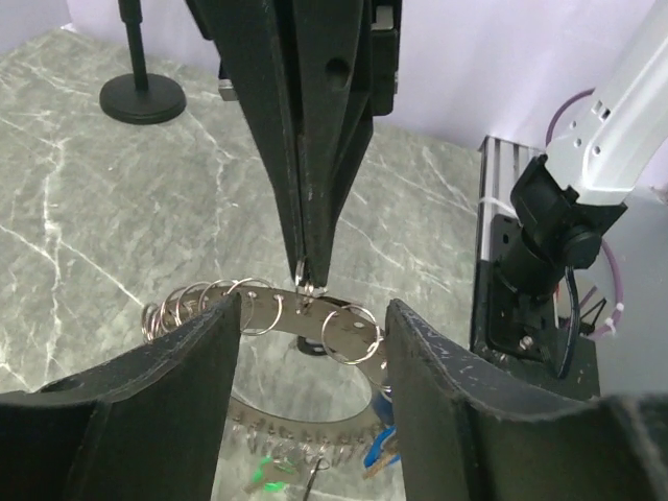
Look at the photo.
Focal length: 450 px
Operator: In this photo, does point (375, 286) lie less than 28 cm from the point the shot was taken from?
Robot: no
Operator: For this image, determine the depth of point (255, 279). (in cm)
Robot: 42.9 cm from the camera.
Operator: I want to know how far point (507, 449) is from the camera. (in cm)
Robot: Maybe 5.0 cm.
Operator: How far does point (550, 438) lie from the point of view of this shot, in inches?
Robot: It's roughly 1.8 in from the lens.
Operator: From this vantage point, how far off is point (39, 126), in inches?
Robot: Maybe 21.5 in.
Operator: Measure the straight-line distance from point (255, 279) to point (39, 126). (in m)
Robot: Roughly 0.358 m.
